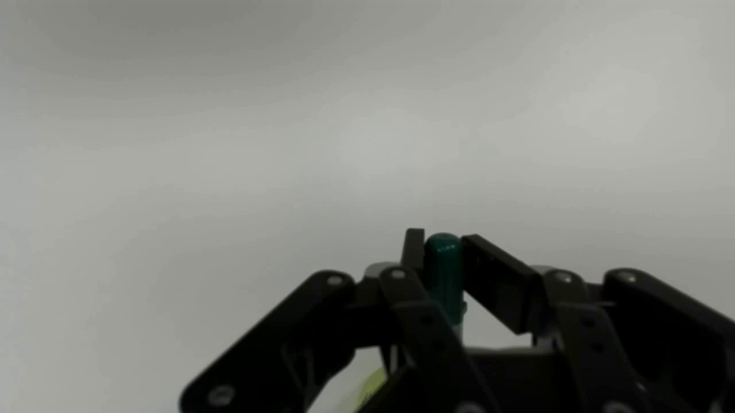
Q: What's the z-distance of the point at <455, 61> from the camera? Answer in centimeters. Digits only.
A: 34.0
Q: Are the camera and the point at <72, 228> separated by more than 12 cm? Return a boolean.
A: true
Q: Estimate the distance between the camera and the point at <476, 72>. Answer in centimeters. Digits only.
A: 34.0
Q: distance camera the point at <231, 390>
Answer in centimeters. Digits only.
A: 8.3
Q: what is distance of the point at <229, 76> to the camera
Answer in centimeters. Digits only.
A: 32.5
Q: How far is the point at <72, 228> located from the point at <229, 76>? Answer in centimeters. Digits only.
A: 15.7
Q: If I'm looking through this camera, how far away is the point at <63, 173>? Answer in centimeters. Digits only.
A: 30.5
